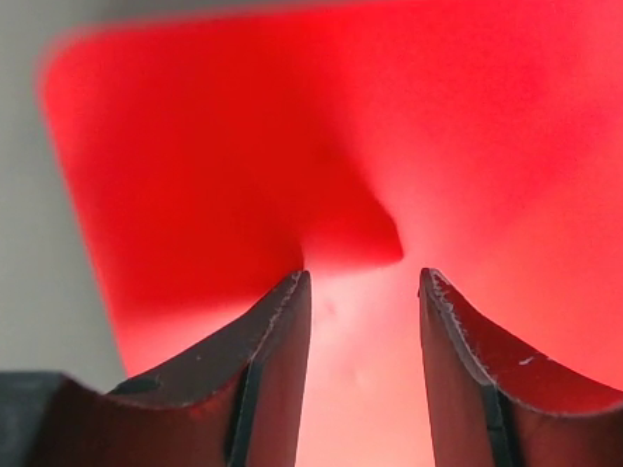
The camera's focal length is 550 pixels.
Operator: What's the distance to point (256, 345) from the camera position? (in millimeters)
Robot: That's 94 millimeters.
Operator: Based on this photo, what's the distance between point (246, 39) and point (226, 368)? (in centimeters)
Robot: Around 7.9 centimeters, point to point.
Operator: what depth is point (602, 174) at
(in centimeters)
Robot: Depth: 16.1 centimeters.
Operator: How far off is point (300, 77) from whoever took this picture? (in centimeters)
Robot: Close to 13.4 centimeters.
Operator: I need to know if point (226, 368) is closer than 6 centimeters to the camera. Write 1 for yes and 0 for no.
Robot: 0
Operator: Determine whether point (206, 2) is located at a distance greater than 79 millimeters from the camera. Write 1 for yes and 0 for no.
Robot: 1
